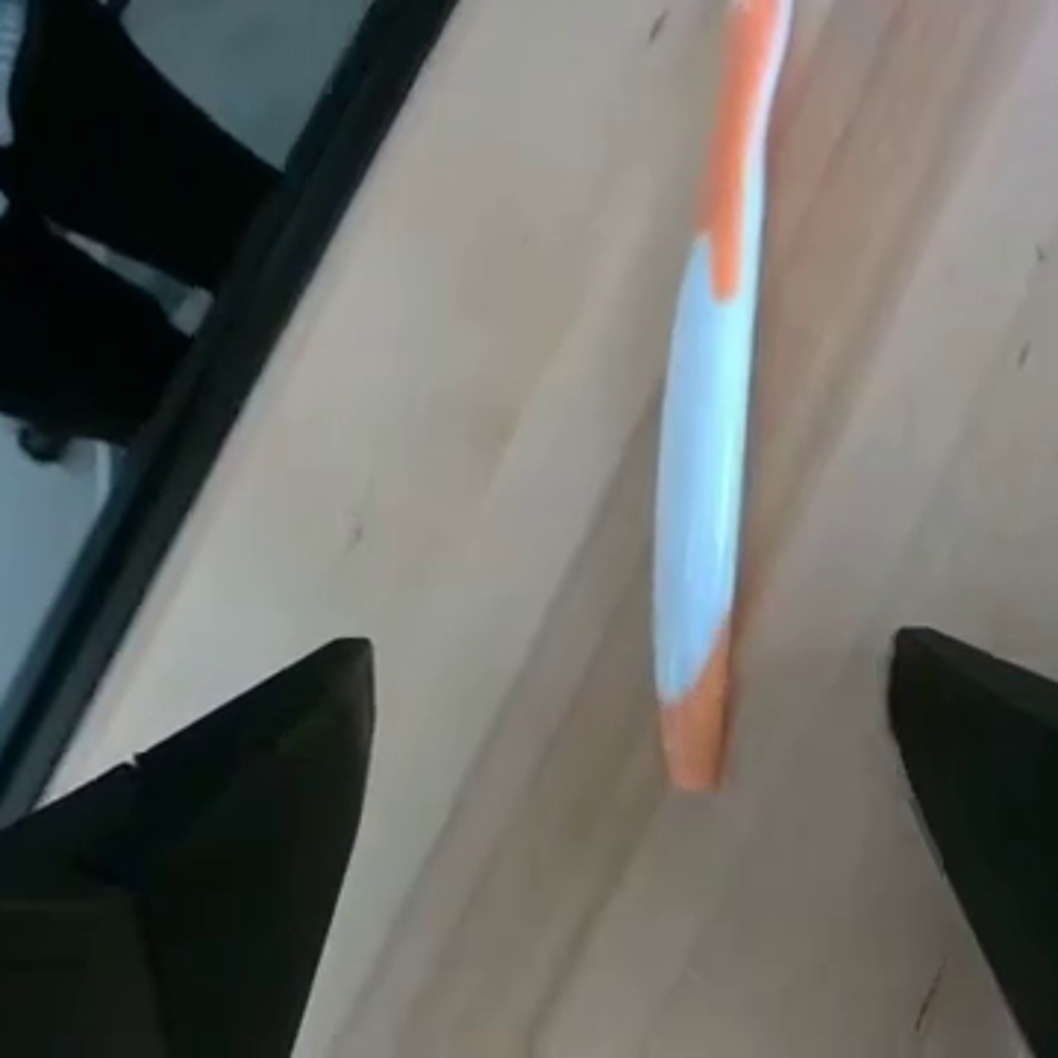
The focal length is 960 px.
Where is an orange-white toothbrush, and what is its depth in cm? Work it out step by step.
Location: (715, 333)
Opposite edges: (664, 388), (746, 395)
Span in the image = √((746 − 664)² + (395 − 388)²) = 82 px
Real span ≈ 1.0 cm
Distance = focal length × real span / span in the image = 960 × 1.0 / 82 = 11.7 cm
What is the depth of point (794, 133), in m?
0.13
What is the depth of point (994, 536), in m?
0.11
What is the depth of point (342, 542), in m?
0.15
